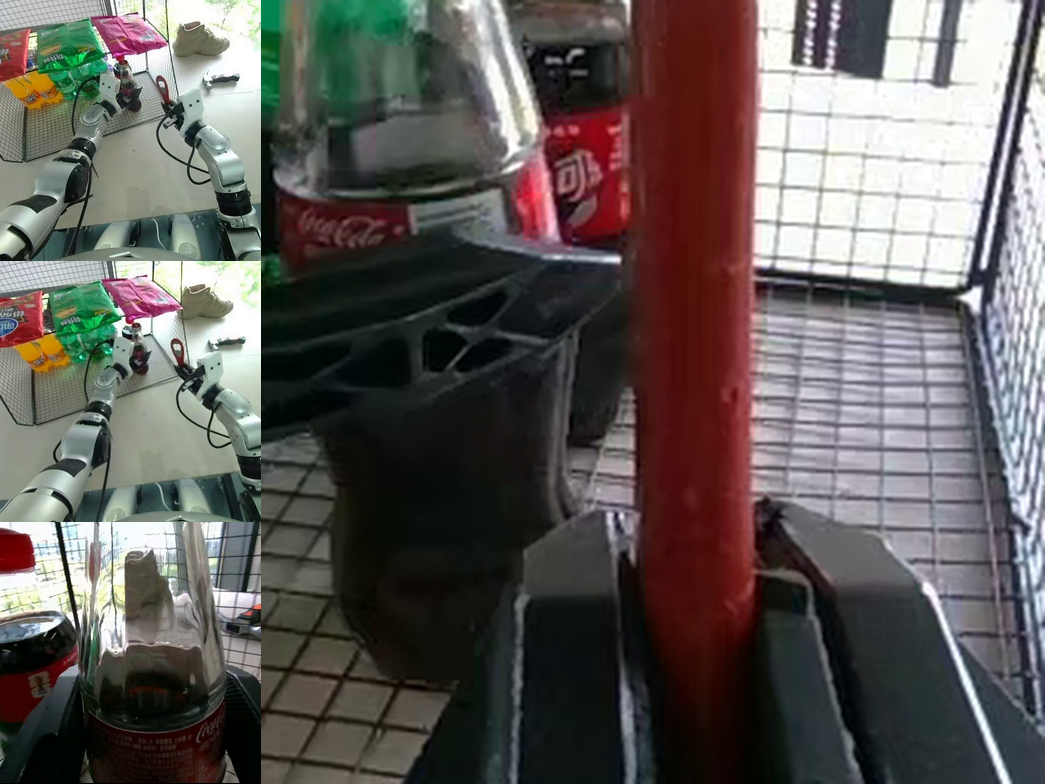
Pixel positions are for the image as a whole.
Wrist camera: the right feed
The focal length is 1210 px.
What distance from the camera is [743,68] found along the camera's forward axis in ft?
0.228

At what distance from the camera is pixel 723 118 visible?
0.227 feet

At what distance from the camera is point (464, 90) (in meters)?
0.218

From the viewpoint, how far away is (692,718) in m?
0.072

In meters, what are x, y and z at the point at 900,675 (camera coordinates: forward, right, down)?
(0.070, 0.014, 0.016)

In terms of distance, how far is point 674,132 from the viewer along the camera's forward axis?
0.227ft

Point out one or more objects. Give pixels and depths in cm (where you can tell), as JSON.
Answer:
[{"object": "glass bottle", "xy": [396, 68]}, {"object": "red bottle opener", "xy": [695, 162], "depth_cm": 6.9}]

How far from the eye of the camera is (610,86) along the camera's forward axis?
0.283 m

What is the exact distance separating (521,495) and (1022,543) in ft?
0.447

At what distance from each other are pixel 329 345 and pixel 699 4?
128 mm

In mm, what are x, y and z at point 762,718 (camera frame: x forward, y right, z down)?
(69, 6, 19)

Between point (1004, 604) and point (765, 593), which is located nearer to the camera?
point (765, 593)

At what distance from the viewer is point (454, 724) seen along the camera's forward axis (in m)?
0.066

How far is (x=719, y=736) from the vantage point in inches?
2.82

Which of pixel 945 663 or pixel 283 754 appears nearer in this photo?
pixel 945 663

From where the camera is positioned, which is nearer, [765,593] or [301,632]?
[765,593]

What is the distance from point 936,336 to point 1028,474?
8.3cm

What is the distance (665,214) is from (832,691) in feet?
0.094
